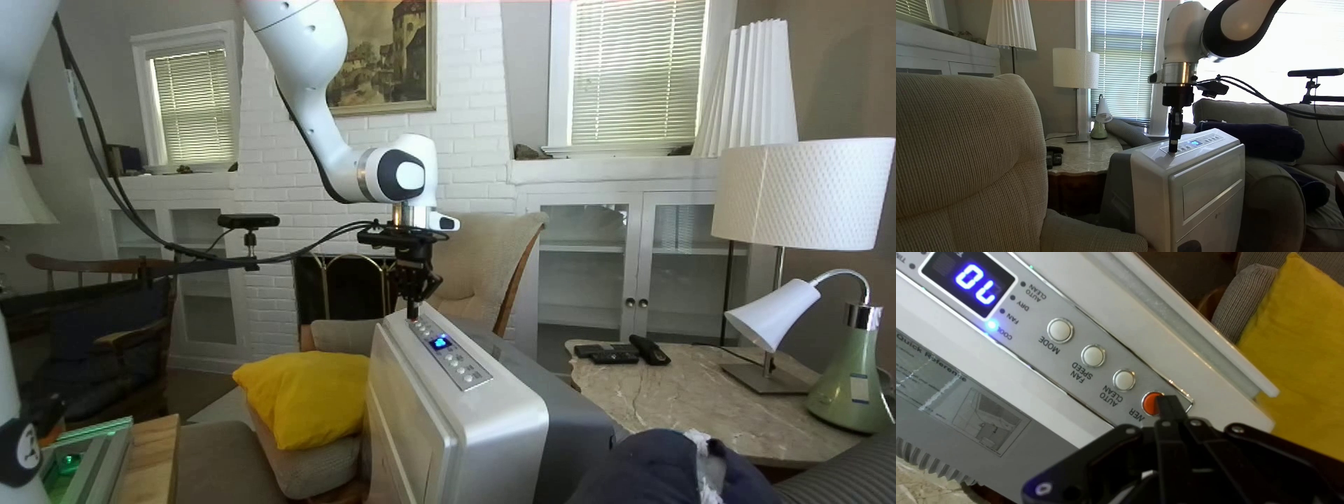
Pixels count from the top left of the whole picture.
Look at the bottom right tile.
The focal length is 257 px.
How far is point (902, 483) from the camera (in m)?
0.485
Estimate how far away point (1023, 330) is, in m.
0.154
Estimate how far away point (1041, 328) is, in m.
0.156
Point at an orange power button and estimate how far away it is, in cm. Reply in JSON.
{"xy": [1150, 403], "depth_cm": 17.4}
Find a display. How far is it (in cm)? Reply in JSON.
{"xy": [969, 282], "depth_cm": 14.6}
